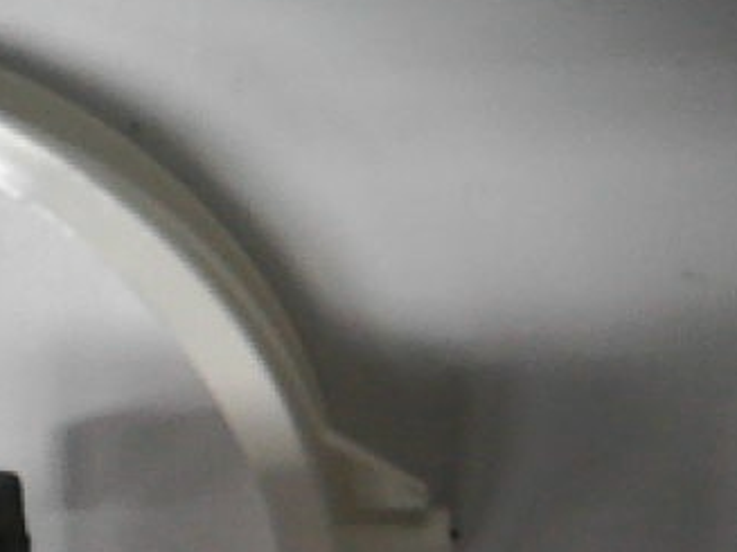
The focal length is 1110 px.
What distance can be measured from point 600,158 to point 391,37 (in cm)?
2.8

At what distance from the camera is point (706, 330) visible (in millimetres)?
132

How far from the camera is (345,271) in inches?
5.12

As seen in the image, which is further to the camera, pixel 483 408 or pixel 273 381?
pixel 483 408

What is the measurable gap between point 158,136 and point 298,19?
2.1 centimetres

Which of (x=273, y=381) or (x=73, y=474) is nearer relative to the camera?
(x=273, y=381)

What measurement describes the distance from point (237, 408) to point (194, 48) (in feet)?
0.133

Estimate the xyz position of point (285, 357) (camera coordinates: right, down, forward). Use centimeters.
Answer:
(-0.9, 0.9, 12.0)

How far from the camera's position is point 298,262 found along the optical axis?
13.0 centimetres

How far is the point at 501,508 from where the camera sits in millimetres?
138

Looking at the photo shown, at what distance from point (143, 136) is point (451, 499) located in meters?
0.057

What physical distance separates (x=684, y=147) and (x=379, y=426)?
4.9cm

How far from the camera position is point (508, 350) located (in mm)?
133

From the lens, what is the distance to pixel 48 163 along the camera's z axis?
0.107 metres

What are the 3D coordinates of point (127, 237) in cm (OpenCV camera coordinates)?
(-2.3, -0.4, 10.8)

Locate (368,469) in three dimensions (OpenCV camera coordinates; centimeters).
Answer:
(0.0, 2.1, 12.4)

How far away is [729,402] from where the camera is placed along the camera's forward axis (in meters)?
0.134

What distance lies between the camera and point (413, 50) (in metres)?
0.124

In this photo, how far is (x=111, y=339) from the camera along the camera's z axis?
0.132 m

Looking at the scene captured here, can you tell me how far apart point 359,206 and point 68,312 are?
36 millimetres
